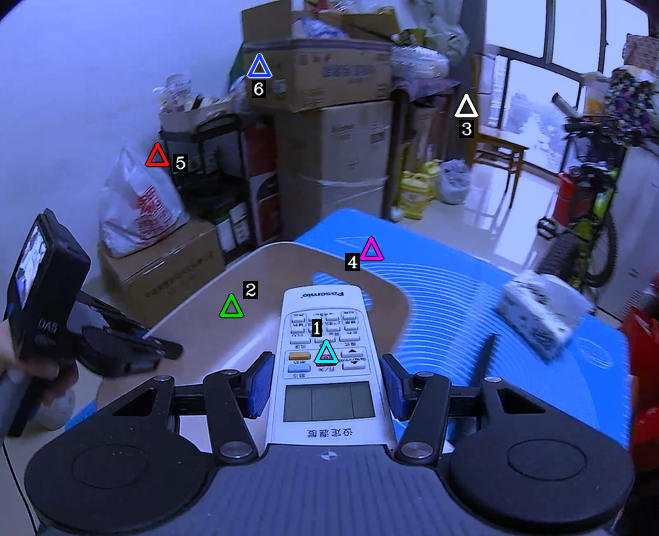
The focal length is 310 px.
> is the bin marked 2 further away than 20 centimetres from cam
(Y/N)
Y
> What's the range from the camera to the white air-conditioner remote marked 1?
It's roughly 13.8 centimetres from the lens.
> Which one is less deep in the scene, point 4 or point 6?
Point 4.
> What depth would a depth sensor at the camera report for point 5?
104.0 centimetres, roughly.
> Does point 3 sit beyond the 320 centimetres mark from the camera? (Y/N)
N
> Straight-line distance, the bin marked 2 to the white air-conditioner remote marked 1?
About 24.7 centimetres, straight-line.
